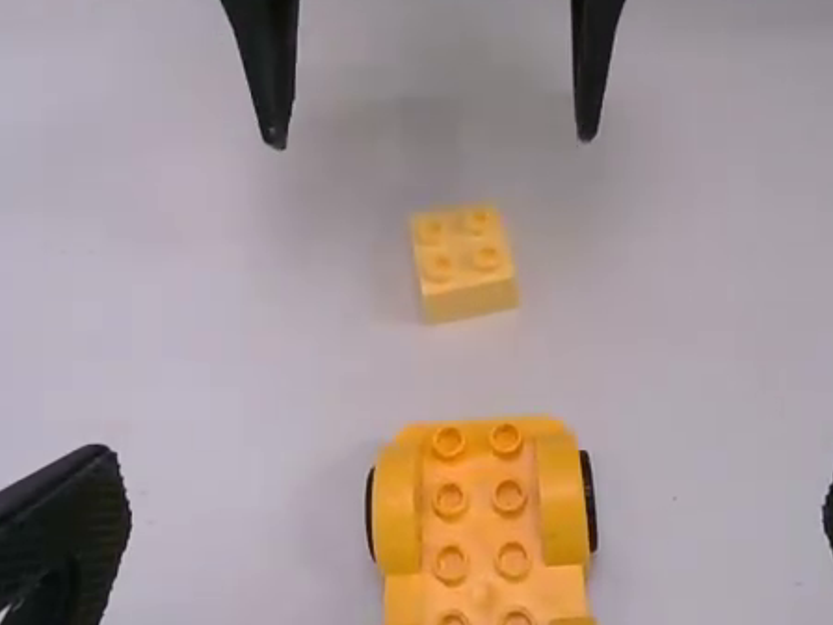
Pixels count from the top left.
Query: What would you say the width of the yellow plastic block @ (462,244) is?
Result: 1.3in
